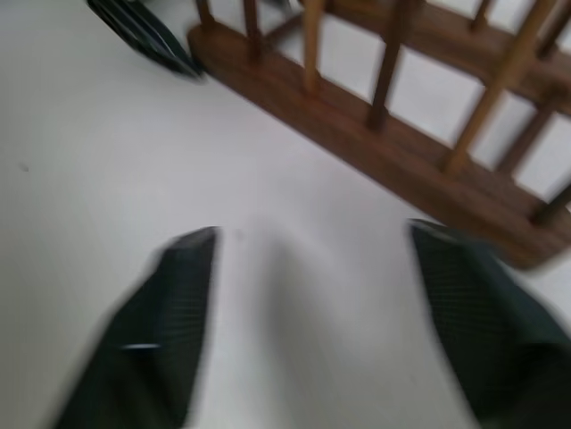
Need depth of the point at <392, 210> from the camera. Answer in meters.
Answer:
It's roughly 0.154 m from the lens.
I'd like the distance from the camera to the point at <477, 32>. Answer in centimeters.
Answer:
It's roughly 18.3 cm from the lens.
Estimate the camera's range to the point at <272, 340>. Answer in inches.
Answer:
The depth is 5.0 in.
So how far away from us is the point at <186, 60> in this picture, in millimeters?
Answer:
Estimated at 199 mm.
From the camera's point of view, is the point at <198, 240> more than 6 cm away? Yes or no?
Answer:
Yes
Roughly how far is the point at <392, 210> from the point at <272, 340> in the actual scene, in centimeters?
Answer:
Approximately 7.5 cm.
